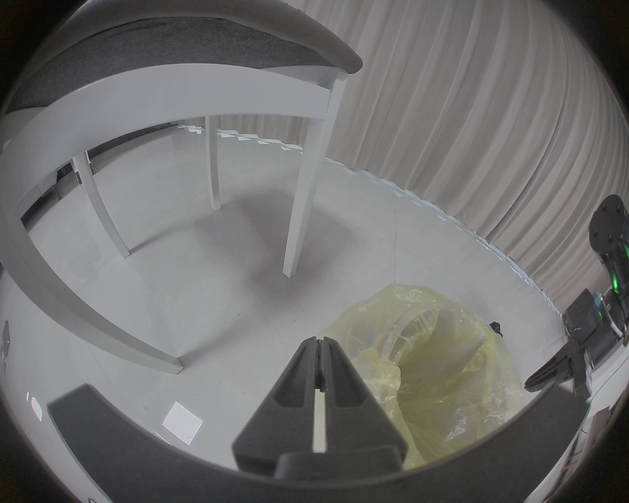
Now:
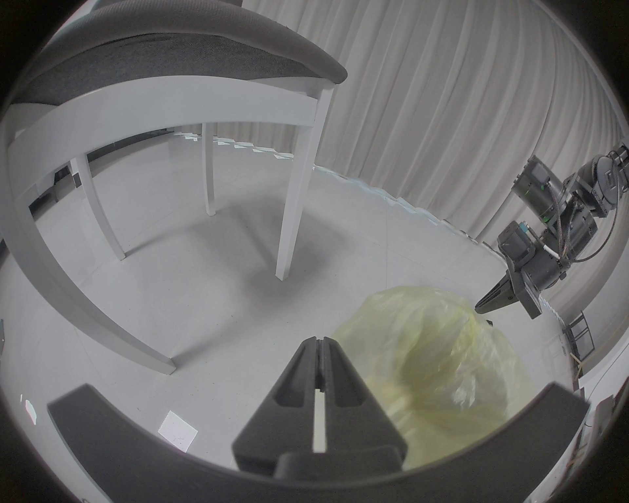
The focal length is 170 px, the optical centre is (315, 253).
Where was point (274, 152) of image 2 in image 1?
[280, 144]
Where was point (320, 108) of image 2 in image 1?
[333, 99]
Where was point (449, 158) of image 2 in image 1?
[459, 152]
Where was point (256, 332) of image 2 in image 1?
[263, 330]
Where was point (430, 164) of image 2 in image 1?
[440, 158]
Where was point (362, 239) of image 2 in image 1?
[370, 234]
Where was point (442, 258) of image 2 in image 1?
[450, 255]
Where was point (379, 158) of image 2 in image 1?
[388, 151]
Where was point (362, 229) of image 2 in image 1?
[370, 224]
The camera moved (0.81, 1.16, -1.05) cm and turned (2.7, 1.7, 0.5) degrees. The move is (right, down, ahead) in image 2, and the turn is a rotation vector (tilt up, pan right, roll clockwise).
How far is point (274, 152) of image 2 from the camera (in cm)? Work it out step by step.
Match in image 1: (280, 144)
Lens distortion: too large to triangulate
Depth ≈ 129.5 cm
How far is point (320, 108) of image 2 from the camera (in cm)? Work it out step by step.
Match in image 1: (333, 99)
Lens distortion: too large to triangulate
Depth ≈ 18.8 cm
